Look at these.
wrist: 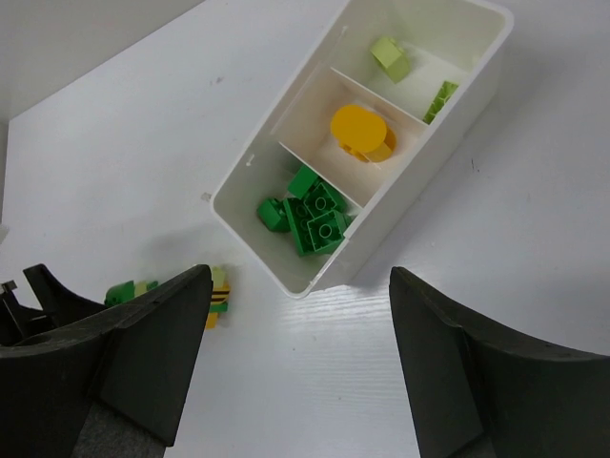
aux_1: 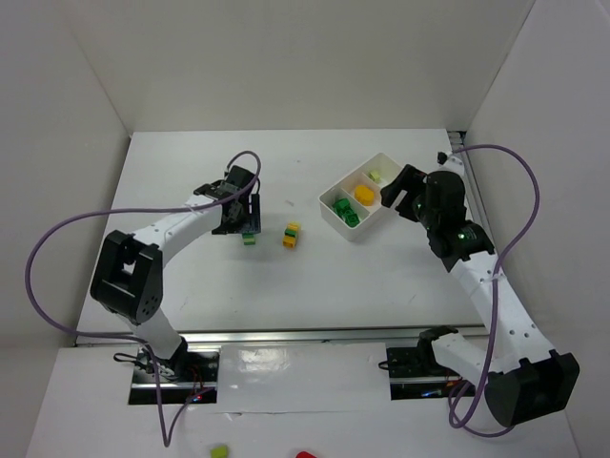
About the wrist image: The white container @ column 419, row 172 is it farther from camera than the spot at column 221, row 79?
No.
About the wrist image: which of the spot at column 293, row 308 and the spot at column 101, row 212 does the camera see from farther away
spot at column 101, row 212
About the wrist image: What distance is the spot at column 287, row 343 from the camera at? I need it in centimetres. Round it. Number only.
41
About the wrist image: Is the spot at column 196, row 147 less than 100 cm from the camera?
Yes.
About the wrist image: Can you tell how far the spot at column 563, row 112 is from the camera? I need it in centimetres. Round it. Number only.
32
